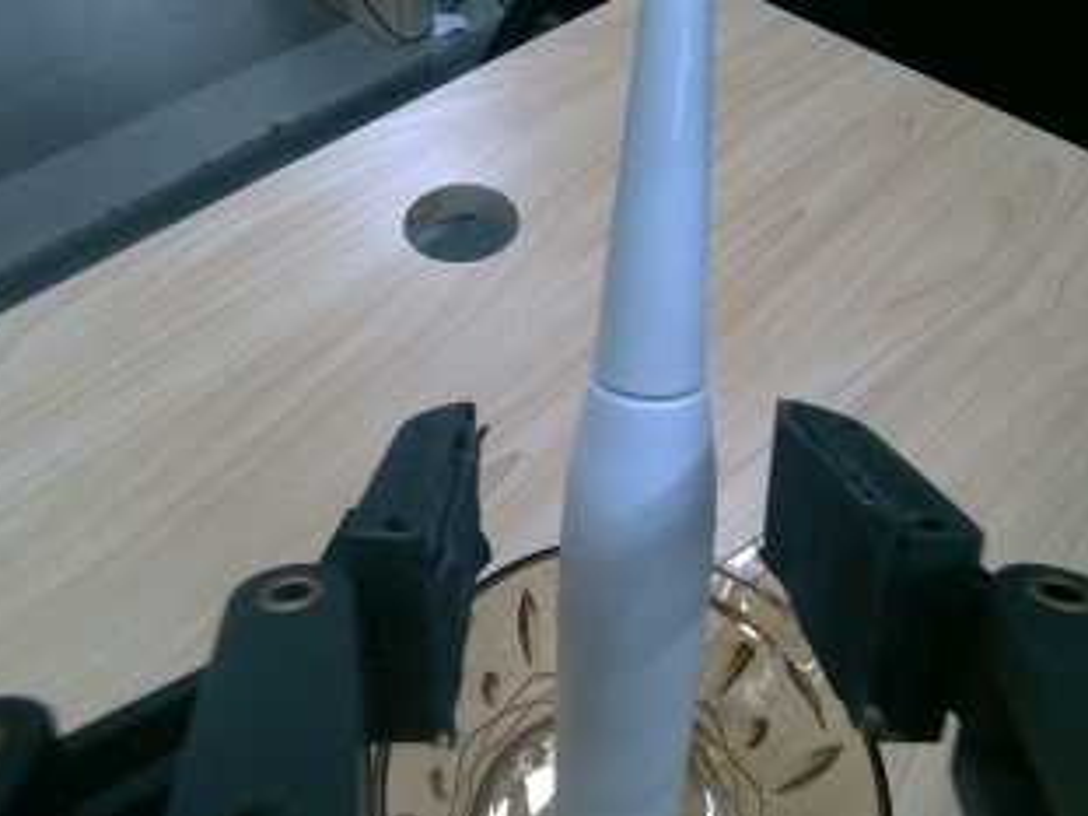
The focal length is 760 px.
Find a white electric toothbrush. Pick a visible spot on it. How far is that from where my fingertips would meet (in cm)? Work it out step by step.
Where the fingertips would meet: at (611, 470), depth ≈ 11.4 cm
White electric toothbrush: at (641, 481), depth ≈ 8.5 cm
Ahead = object depth − fingertip depth = 8.5 − 11.4 = -2.9 cm
Right of the fingertips ≈ 0.1 cm
Down from the fingertips ≈ -0.1 cm
Distance = √(ahead² + right² + down²) = √((-2.9)² + 0.1² + (-0.1)²) = 2.9 cm
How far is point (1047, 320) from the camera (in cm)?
29.9
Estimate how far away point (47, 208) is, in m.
1.199
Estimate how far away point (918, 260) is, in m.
0.317
